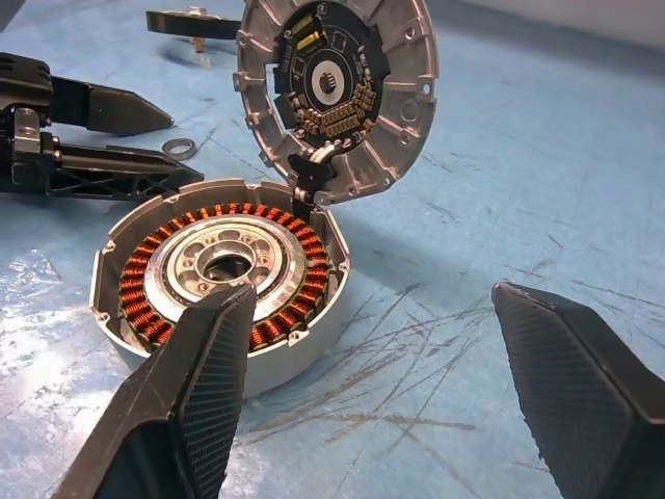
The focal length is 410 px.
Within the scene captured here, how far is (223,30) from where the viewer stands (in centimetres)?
34.8

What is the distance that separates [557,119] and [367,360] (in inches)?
10.36

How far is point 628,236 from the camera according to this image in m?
0.216

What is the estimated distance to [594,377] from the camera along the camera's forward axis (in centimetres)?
6.7

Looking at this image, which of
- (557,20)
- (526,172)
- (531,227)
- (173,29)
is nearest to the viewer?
(531,227)

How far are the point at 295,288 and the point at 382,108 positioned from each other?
0.072 m

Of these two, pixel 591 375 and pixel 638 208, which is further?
pixel 638 208

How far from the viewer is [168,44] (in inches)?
15.43

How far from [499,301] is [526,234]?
0.129 m

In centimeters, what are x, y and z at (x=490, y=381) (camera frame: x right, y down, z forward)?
(6.3, 5.0, 15.7)

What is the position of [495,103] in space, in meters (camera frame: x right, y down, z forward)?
(0.136, -0.121, 0.329)

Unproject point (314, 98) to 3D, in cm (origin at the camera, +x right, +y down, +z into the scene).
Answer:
(-0.5, -6.2, 16.4)

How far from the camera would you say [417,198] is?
0.779 ft

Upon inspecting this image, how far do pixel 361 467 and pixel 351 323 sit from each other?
0.187 feet

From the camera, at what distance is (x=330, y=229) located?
170 millimetres

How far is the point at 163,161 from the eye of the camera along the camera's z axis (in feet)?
0.700

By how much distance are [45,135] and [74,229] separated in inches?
1.86

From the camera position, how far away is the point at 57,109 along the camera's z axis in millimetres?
244

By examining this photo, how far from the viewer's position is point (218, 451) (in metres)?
0.076

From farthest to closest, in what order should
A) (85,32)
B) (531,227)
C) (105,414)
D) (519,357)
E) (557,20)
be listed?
(557,20) > (85,32) > (531,227) > (519,357) > (105,414)

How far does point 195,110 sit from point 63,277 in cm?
16.7

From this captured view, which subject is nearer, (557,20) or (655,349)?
(655,349)

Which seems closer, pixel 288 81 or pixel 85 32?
pixel 288 81
